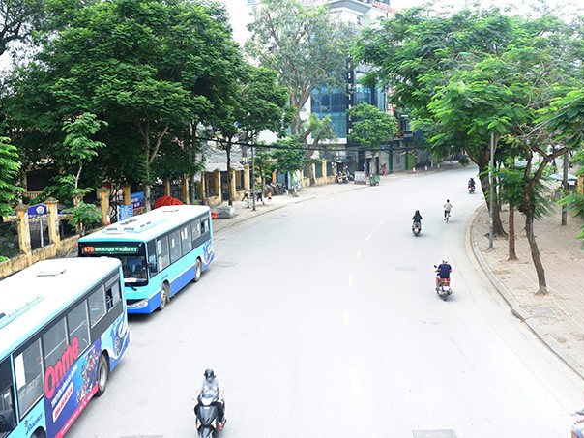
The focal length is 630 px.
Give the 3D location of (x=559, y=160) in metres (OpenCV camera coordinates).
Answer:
(29.78, -6.47, 69.98)

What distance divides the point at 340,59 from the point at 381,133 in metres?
13.4

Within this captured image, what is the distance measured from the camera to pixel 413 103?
3232 centimetres

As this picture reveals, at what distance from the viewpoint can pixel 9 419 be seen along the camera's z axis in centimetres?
817

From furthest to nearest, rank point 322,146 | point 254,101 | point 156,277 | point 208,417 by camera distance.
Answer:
point 322,146
point 254,101
point 156,277
point 208,417

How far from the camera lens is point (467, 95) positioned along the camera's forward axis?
59.8 ft

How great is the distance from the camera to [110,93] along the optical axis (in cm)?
2630

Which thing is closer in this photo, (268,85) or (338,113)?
(268,85)

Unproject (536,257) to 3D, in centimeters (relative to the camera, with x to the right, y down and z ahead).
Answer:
(738, 117, 1900)

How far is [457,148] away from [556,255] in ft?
24.2

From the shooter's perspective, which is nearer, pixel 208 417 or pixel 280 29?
pixel 208 417

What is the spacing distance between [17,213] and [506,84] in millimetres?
17492

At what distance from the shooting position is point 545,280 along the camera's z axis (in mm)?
20701

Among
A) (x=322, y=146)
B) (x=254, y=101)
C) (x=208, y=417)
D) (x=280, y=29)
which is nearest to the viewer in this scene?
(x=208, y=417)

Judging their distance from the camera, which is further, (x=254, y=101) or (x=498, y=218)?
(x=254, y=101)

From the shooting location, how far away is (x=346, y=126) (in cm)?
7276

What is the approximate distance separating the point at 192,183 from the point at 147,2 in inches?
563

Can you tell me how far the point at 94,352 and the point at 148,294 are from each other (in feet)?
16.8

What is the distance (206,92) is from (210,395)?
24.3 metres

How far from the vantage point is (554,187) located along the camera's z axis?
49063 mm

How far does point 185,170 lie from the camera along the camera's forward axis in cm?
3571

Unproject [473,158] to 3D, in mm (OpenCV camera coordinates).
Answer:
(8703, -2926, 30154)

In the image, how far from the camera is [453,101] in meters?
18.4
